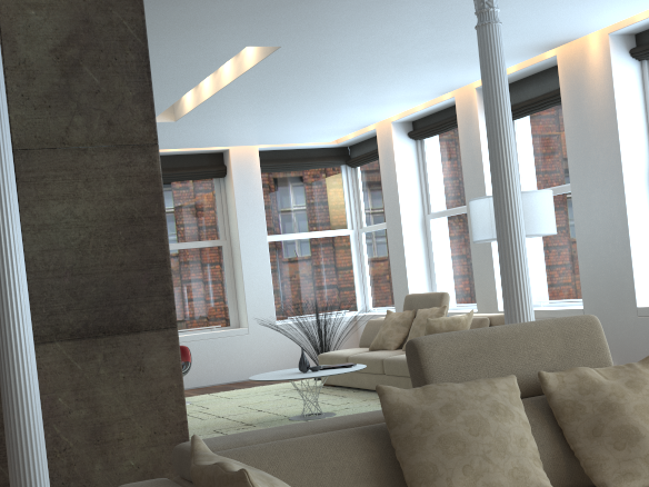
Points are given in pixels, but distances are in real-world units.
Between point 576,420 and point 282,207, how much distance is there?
10276 mm

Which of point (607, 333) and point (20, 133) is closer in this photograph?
point (20, 133)

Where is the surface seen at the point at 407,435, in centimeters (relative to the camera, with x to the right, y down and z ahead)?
(25, 59, 301)

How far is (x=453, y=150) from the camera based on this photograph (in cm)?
1148

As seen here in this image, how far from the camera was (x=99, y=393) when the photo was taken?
5.14 metres

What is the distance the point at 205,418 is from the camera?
9.06m

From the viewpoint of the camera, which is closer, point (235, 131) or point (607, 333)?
point (607, 333)

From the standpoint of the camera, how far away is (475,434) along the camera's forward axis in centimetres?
301

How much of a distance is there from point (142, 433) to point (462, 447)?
8.75 ft

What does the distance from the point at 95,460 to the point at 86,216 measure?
129cm

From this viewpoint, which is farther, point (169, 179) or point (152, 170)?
point (169, 179)

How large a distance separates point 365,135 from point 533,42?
4.52 meters

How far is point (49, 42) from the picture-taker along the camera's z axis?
518 cm

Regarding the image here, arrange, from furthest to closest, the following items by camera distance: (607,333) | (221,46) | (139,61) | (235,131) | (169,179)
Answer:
1. (169,179)
2. (235,131)
3. (607,333)
4. (221,46)
5. (139,61)

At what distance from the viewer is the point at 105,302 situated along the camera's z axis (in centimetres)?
519

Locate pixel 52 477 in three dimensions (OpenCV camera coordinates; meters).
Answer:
(-1.40, 1.21, 5.01)

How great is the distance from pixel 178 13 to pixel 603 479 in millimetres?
4421

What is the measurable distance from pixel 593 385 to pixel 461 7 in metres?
4.31

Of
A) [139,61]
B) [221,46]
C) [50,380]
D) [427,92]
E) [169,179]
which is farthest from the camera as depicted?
[169,179]

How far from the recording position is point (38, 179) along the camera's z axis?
201 inches

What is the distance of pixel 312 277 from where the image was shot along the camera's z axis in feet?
44.1

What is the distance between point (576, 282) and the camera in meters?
9.61

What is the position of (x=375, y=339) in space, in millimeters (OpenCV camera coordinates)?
(533, 1017, 10390)
